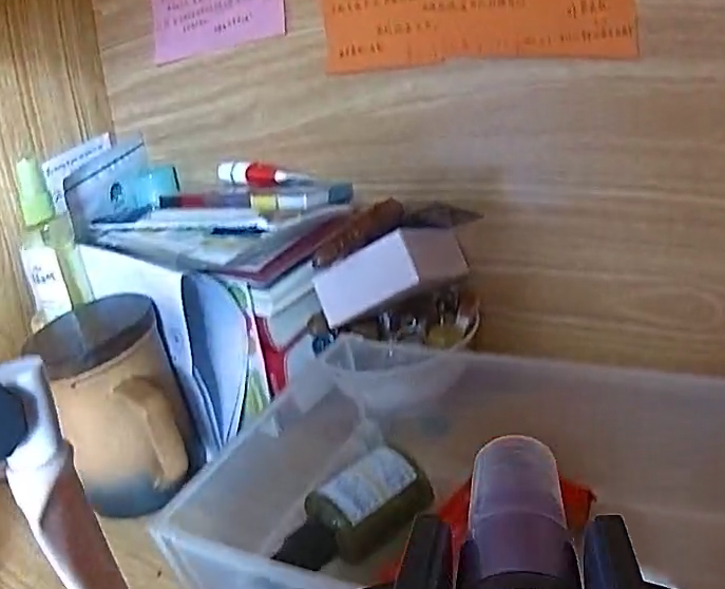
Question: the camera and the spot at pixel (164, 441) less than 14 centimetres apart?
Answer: no

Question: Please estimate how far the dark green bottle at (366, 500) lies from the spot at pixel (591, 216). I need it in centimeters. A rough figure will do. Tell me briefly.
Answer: It's about 21 centimetres.

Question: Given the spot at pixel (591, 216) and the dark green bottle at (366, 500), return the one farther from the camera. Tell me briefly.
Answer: The spot at pixel (591, 216) is further away.

